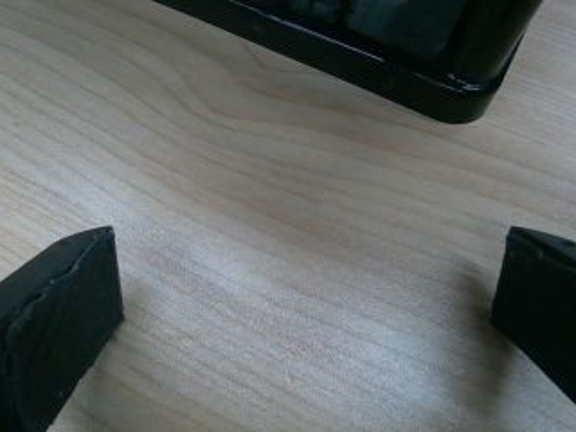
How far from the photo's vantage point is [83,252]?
7.0cm

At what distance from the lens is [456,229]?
10.8 centimetres

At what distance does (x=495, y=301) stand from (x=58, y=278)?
0.10 meters

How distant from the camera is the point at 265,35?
0.13 meters

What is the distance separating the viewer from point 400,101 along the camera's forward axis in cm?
12.5

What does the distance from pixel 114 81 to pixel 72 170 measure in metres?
0.04

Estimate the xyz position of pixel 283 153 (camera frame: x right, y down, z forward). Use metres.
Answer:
(-0.001, -0.019, 0.117)

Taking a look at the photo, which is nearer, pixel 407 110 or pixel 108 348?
pixel 108 348

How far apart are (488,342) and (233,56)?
116mm

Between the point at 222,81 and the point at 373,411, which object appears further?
the point at 222,81

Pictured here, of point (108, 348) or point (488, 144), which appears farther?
point (488, 144)

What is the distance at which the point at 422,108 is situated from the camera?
0.404 feet

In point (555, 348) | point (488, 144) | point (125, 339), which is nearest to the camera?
point (555, 348)

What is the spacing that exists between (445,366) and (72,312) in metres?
0.08

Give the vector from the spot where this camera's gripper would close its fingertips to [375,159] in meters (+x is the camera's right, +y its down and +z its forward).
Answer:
(0.021, -0.023, 0.004)

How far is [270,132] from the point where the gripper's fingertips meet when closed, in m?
0.03

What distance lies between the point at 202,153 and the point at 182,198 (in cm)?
1.6

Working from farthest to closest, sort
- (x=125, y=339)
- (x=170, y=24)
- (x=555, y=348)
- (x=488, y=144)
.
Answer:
(x=170, y=24), (x=488, y=144), (x=125, y=339), (x=555, y=348)

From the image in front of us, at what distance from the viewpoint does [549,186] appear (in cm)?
11.5

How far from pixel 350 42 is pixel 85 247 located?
0.10 metres

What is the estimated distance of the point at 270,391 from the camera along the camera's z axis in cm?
8.9

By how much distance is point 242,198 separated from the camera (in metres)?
0.11

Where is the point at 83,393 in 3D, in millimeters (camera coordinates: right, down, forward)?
(-47, 41, 88)

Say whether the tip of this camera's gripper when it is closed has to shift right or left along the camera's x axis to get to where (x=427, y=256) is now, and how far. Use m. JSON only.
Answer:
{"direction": "right", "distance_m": 0.032}

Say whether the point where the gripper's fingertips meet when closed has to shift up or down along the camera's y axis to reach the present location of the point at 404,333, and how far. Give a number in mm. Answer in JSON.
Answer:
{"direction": "down", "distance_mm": 22}

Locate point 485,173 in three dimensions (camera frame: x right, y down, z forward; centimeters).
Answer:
(5.7, -1.2, 11.6)

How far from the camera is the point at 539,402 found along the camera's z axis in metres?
0.09
